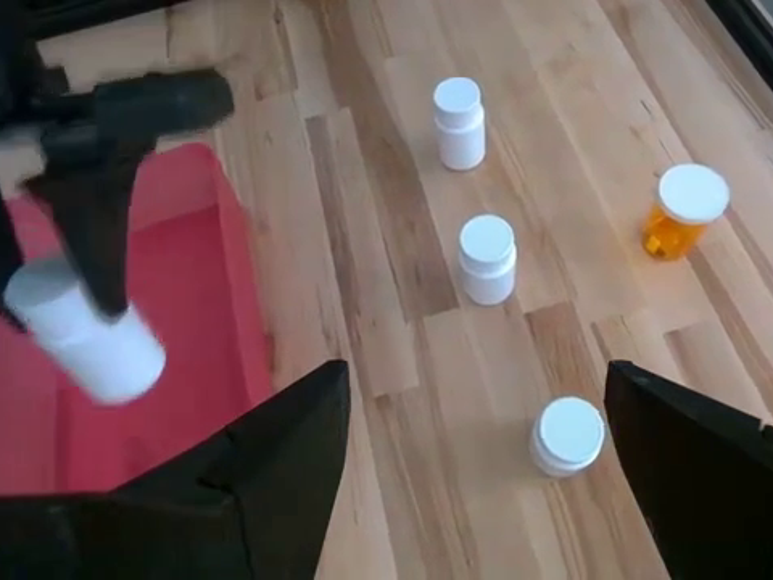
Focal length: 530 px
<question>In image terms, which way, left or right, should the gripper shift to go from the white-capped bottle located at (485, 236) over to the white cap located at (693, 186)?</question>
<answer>right</answer>
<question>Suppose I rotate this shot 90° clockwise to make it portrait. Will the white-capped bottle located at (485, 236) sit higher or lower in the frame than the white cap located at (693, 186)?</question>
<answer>higher</answer>
